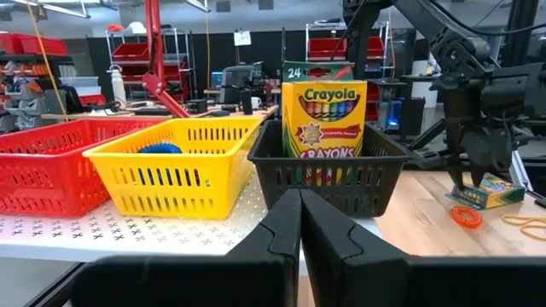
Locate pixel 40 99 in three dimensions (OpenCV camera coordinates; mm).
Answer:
(-1920, -464, 2234)

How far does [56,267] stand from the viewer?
1.097ft

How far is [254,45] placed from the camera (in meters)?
4.485

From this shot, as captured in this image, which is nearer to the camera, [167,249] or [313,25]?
[167,249]

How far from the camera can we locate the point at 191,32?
4.510m

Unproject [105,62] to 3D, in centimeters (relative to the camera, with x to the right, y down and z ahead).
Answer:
(-274.3, -150.8, 441.6)

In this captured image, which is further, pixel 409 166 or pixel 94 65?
pixel 94 65

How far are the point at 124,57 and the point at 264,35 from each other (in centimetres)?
209.5

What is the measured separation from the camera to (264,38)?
4.448 metres

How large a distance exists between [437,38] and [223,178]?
0.480m

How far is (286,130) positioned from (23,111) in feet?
9.697

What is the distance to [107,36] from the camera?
435.5cm

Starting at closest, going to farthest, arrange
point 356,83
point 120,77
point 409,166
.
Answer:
1. point 356,83
2. point 409,166
3. point 120,77

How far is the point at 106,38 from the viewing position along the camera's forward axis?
171.35 inches

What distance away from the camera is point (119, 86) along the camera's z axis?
8.140 feet

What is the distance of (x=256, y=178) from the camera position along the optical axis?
0.982 ft

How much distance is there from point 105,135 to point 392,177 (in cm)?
33.0
